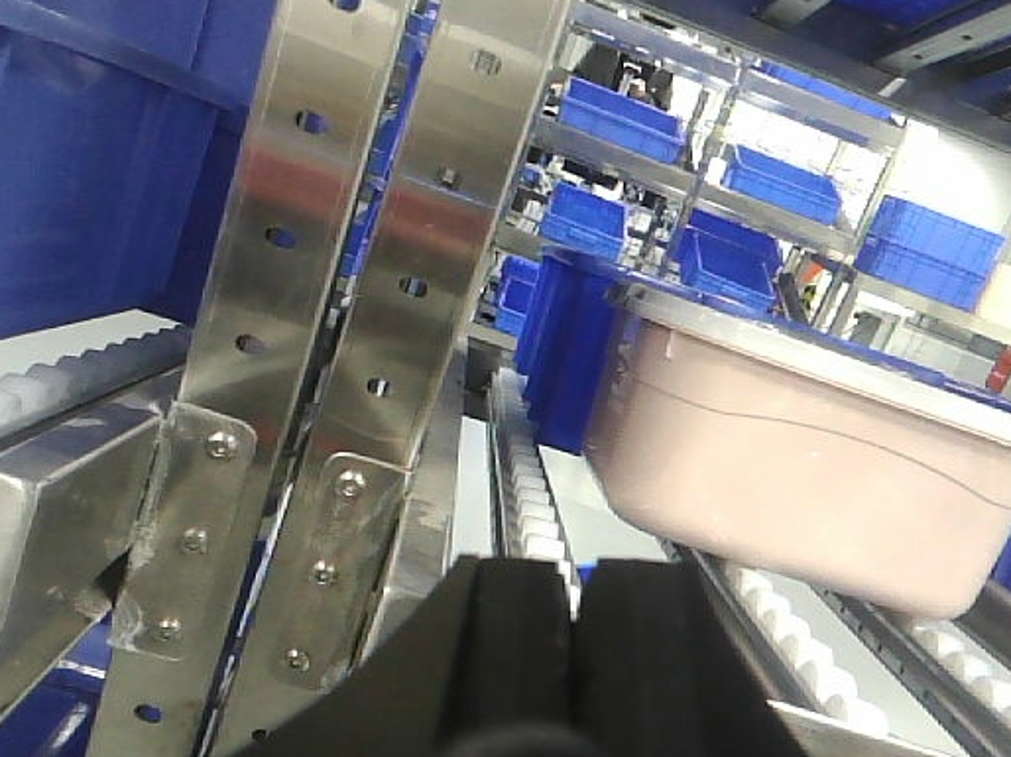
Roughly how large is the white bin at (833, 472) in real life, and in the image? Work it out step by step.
True size: about 30.3 cm
Endpoints: (601, 390), (1010, 536)
Apparent size = sqrt((1010 - 601)^2 + (536 - 390)^2) = 434 px
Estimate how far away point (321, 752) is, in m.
0.074
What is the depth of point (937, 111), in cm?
101.4
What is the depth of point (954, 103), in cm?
101.0
